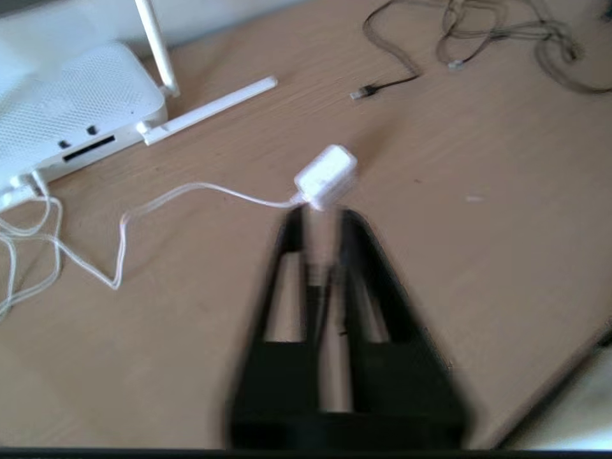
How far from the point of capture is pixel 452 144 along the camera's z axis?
1.772ft

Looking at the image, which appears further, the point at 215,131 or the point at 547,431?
the point at 215,131

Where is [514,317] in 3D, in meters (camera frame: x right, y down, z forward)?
(0.209, 0.089, 0.425)

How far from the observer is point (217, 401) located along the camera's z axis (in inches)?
13.85

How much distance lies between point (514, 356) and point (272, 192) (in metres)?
0.296

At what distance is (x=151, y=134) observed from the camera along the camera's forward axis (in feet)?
1.520

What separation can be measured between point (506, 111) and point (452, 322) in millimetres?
332

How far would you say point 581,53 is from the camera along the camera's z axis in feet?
2.194

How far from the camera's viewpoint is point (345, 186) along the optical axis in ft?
1.520

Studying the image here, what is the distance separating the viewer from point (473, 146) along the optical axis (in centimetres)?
54.2

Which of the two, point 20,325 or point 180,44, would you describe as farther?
point 180,44

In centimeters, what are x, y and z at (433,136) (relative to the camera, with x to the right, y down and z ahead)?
(16.3, -11.9, 54.3)

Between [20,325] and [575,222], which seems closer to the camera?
[20,325]

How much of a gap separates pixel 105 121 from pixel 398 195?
1.121 feet

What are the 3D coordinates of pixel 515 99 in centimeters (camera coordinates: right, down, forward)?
(29.3, -18.3, 59.7)

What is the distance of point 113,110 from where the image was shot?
0.457m

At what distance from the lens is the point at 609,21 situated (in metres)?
0.723

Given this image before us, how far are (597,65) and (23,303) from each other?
833mm

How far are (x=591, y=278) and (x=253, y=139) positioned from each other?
1.349 ft

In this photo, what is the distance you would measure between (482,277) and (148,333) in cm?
34.3

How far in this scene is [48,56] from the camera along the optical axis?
45.9 centimetres
